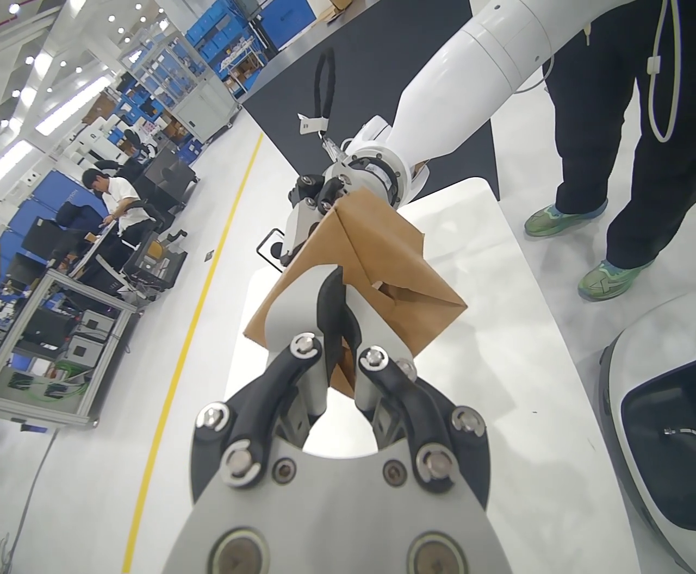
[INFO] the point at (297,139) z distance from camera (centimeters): 95
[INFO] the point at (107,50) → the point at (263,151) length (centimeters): 509
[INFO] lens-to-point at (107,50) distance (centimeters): 465
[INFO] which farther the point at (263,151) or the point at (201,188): point at (201,188)
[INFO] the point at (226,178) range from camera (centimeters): 358
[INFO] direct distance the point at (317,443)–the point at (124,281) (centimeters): 315
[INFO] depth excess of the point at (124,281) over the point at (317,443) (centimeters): 222
